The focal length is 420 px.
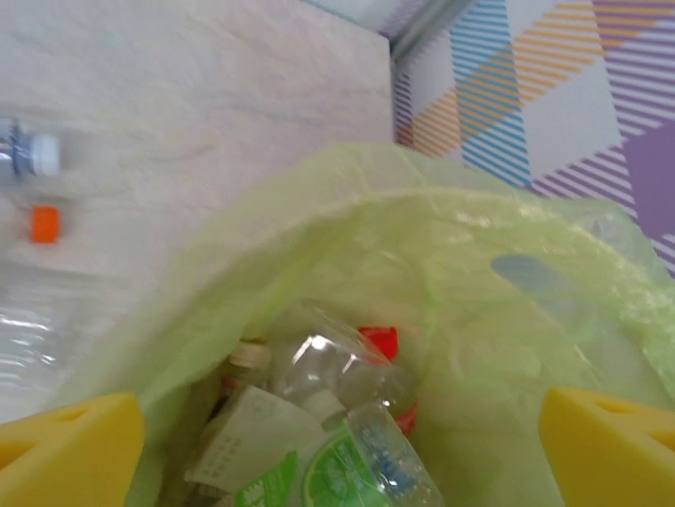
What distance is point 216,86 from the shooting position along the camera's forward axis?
456 mm

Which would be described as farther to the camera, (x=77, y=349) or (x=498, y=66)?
(x=498, y=66)

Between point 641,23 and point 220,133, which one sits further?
point 220,133

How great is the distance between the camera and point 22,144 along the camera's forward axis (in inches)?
12.44

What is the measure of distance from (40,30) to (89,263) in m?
0.226

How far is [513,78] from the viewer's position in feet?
1.508

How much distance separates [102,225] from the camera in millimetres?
368

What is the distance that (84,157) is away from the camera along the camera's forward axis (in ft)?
1.228

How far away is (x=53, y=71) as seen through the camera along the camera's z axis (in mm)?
379

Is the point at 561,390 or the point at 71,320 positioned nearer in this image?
the point at 561,390

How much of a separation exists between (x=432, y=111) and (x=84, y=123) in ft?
1.399

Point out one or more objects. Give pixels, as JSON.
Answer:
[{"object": "green-labelled bottle", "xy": [352, 481]}]

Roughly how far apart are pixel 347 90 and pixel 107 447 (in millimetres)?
537

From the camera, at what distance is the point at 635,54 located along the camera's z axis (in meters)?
0.348

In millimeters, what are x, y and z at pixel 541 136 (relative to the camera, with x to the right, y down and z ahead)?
(213, -120, 418)

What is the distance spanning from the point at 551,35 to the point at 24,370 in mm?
570

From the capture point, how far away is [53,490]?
66mm

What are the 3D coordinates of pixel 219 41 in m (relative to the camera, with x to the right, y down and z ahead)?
(-0.129, -0.244, 0.472)
